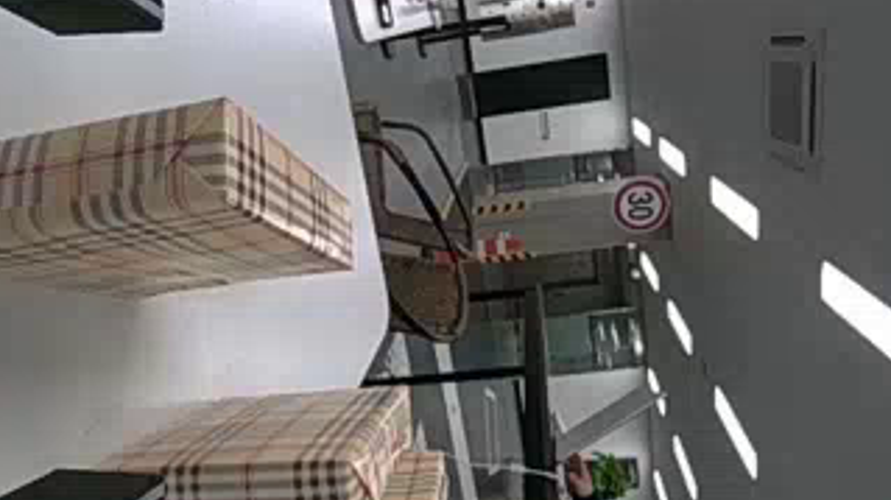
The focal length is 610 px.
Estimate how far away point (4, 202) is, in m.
0.17
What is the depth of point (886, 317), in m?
3.07
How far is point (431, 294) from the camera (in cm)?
165.0
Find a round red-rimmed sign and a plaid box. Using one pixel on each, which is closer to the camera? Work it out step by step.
Round red-rimmed sign: at (641, 213), depth: about 485.4 cm
Plaid box: at (141, 205), depth: about 16.1 cm
Comparison: 16.1 < 485.4
Answer: plaid box
